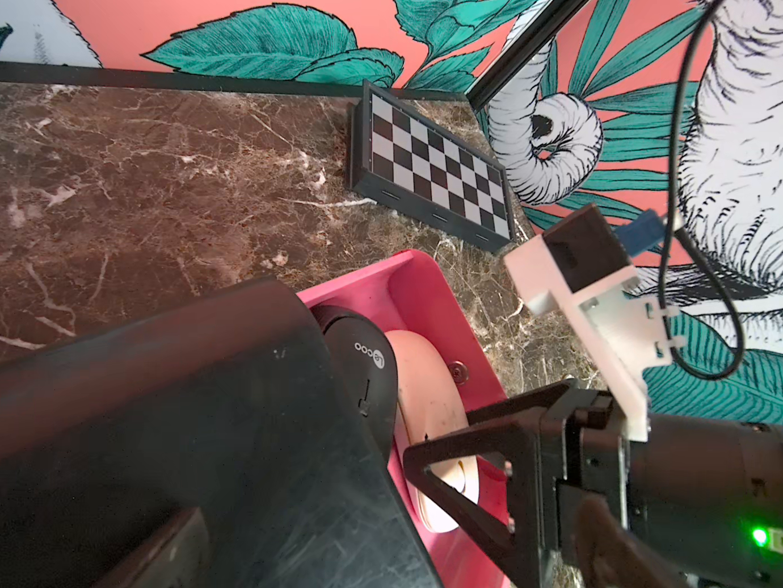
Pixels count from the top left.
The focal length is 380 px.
Needed: the hand-frame displacement taking the fingertips to the chessboard case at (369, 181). It's 0.8 inches left, 0.7 inches up and 14.4 inches forward.
